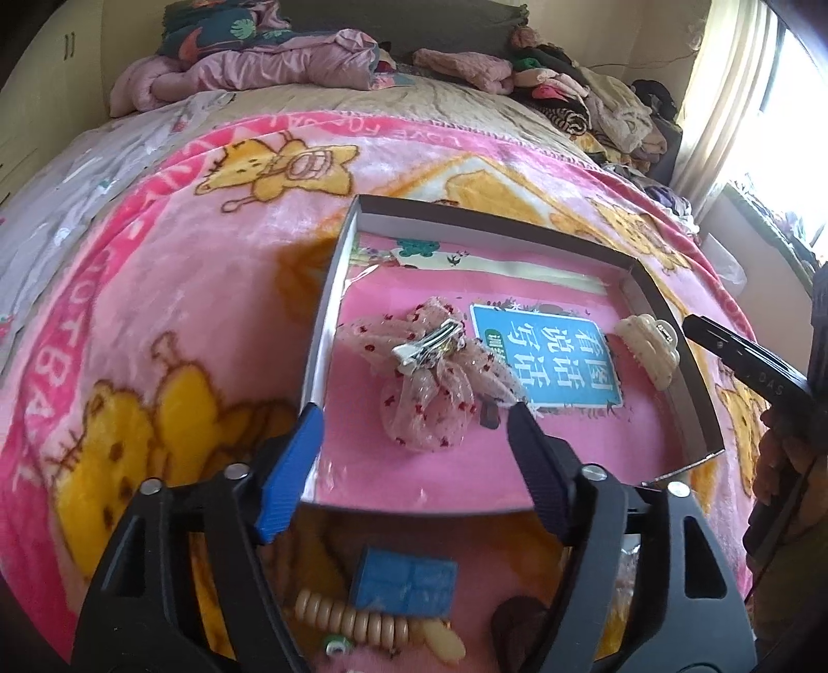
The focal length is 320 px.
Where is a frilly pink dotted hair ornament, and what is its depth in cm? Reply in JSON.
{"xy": [435, 370], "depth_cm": 16.2}
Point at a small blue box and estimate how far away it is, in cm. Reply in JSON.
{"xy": [392, 583], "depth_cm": 10.1}
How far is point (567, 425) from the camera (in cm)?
18.6
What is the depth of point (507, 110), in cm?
93.5
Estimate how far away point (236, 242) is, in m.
0.237
